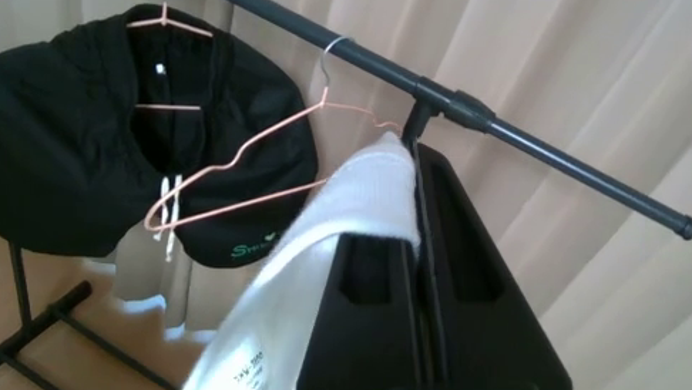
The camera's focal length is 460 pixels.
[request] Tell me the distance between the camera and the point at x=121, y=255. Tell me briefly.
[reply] 133.3 cm from the camera.
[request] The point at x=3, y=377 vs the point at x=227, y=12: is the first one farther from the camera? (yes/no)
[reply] Yes
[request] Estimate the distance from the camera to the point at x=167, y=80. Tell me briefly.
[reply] Somewhere near 66.5 cm.
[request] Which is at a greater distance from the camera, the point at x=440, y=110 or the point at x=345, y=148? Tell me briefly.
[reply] The point at x=345, y=148 sits farther back.
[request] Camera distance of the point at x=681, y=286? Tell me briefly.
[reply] The point at x=681, y=286 sits about 74.6 cm away.
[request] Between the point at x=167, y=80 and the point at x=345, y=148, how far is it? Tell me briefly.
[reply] About 38.0 cm apart.
